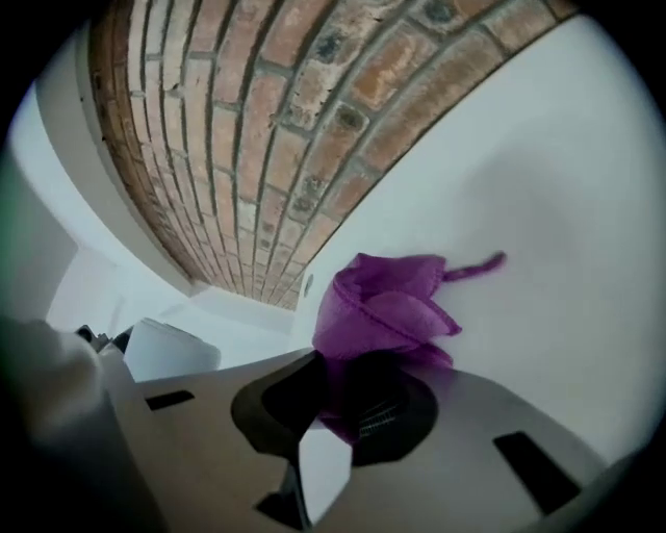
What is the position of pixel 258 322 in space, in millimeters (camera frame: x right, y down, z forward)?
(-611, 412, 1116)

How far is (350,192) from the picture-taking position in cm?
25.8

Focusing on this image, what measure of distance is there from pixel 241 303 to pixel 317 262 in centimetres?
99.9

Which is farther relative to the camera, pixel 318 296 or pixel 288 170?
pixel 318 296

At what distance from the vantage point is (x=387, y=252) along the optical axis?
6.65 inches

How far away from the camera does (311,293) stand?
1.218ft

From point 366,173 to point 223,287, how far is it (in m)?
1.219

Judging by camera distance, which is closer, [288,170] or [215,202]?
[288,170]

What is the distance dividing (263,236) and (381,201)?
0.333 metres

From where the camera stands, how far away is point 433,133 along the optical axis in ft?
0.458

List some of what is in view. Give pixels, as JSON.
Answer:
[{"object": "cloth", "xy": [385, 306]}]

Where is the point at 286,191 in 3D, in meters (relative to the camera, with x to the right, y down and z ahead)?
(-0.095, -0.147, 0.272)

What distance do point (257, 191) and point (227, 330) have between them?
1.161 metres

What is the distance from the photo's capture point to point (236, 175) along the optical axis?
245 millimetres

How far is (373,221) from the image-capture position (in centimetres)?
21.8

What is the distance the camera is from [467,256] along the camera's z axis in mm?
87

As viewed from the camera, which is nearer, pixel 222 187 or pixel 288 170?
pixel 288 170

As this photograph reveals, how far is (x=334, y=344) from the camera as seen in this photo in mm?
87
